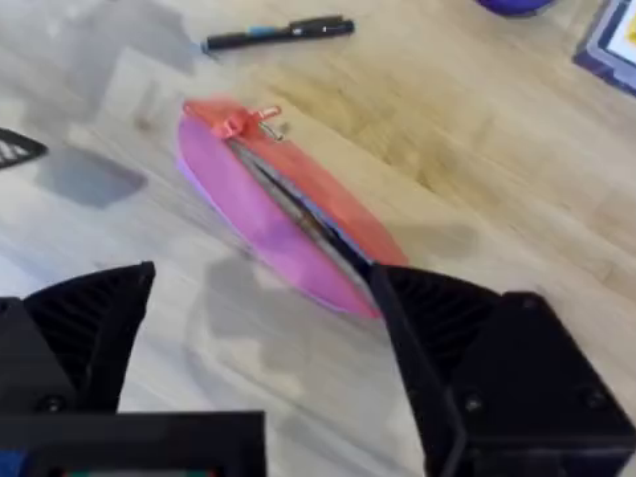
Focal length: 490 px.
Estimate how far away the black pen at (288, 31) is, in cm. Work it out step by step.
Physical span ~ 12.9 cm
Edge pixels: (203, 42), (352, 23)
Apparent span = sqrt((352 - 203)**2 + (42 - 23)**2) = 150 px
Distance = focal length * physical span / apparent span = 490 * 12.9 / 150 = 42.1 cm
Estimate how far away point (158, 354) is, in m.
0.428
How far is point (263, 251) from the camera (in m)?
0.392
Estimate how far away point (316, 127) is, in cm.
42.6
